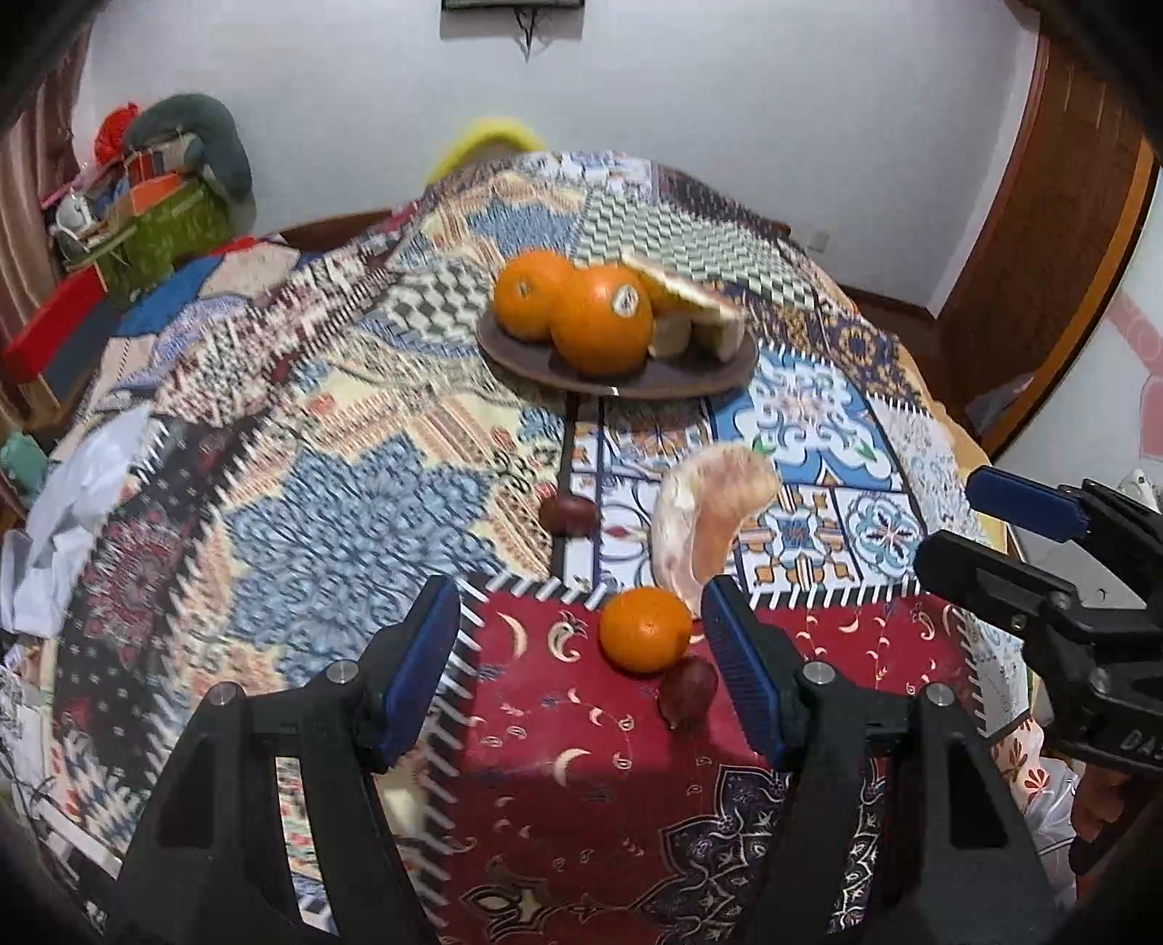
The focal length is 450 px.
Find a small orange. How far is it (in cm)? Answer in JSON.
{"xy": [645, 629], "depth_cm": 14.6}
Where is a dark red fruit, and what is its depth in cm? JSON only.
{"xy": [688, 690], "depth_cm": 13.7}
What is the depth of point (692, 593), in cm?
17.2
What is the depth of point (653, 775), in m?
0.124
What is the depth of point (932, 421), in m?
0.303
